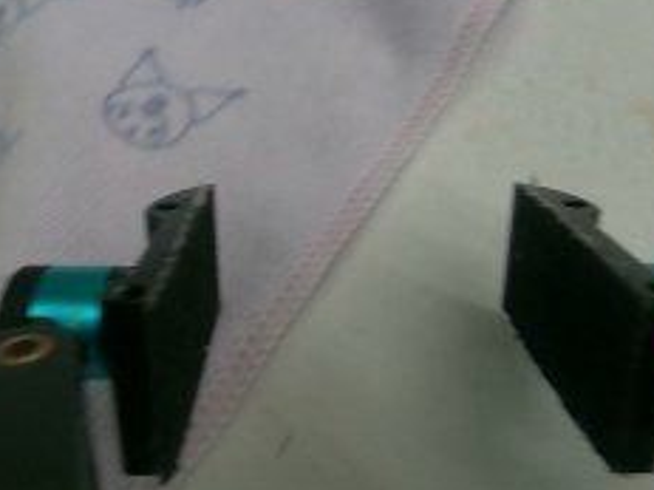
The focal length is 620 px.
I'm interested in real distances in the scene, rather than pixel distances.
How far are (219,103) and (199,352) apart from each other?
0.217 ft

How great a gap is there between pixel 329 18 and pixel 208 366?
8.7 cm

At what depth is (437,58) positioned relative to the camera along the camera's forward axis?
0.139 m

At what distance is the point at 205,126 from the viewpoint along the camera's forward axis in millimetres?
131

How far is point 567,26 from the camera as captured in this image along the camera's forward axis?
0.467 ft

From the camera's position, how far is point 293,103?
133 mm

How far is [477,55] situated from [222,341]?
0.085 m

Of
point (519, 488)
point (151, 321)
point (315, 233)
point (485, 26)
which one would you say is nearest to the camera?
point (151, 321)

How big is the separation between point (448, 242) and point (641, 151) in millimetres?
45

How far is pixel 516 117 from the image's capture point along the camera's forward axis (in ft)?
0.429

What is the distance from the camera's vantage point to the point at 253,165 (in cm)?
12.6

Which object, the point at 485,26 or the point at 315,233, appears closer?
the point at 315,233

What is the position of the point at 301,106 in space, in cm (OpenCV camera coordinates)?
(-0.6, -3.0, 13.3)

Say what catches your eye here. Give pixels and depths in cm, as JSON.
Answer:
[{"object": "hem", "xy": [366, 194], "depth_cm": 12.2}]

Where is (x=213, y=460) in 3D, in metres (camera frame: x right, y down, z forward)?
(-0.018, 0.034, 0.100)

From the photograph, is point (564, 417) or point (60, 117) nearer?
point (564, 417)

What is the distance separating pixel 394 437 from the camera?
101 millimetres

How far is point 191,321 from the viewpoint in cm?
8.1
